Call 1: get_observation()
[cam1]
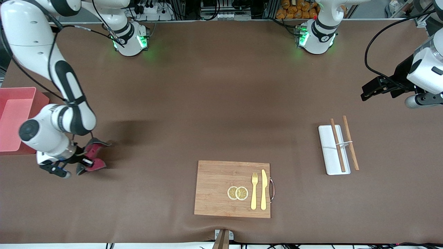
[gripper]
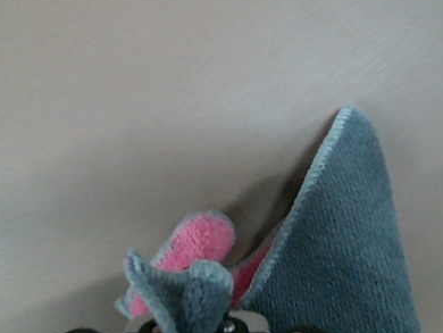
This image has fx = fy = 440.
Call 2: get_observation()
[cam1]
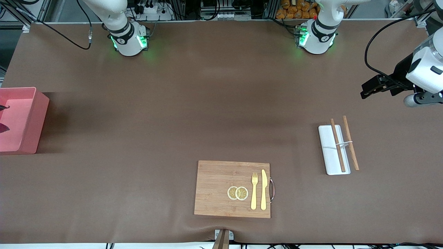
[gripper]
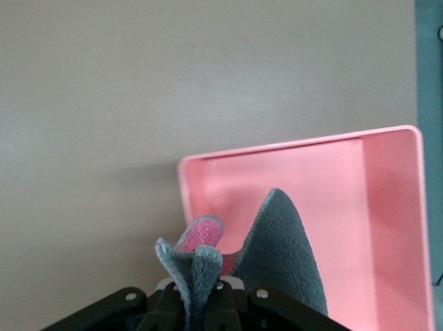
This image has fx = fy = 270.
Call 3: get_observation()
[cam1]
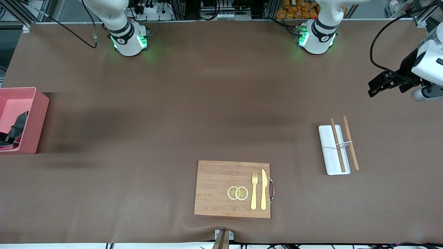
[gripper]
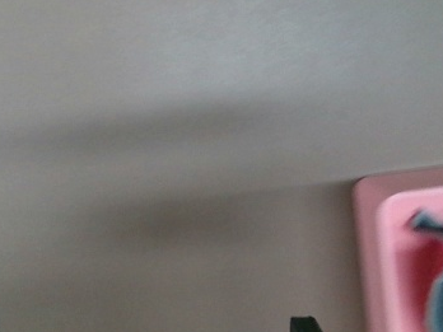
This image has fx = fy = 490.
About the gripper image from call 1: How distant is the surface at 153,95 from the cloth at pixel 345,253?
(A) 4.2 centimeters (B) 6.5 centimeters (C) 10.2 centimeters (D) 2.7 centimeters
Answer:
C
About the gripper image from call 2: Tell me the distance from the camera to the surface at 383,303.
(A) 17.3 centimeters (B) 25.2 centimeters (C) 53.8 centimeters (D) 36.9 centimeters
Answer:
D
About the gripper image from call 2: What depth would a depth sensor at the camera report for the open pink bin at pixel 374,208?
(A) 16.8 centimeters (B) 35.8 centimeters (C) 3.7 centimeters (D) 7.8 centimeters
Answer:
B
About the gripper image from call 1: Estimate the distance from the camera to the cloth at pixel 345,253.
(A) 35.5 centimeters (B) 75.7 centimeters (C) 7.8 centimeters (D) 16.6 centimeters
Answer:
D
